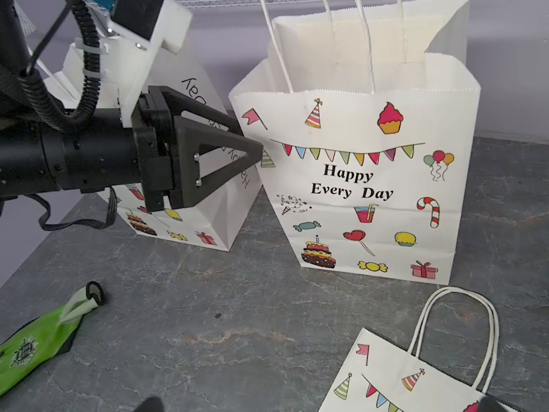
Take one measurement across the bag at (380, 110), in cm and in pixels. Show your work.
Physical size: about 20.0 cm
Edge pixels: (233, 88), (474, 125)
Size in the image = sqrt((474 - 233)^2 + (125 - 88)^2) = 244 px
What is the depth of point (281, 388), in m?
0.42
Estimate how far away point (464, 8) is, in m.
0.29
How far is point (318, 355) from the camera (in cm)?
43.0
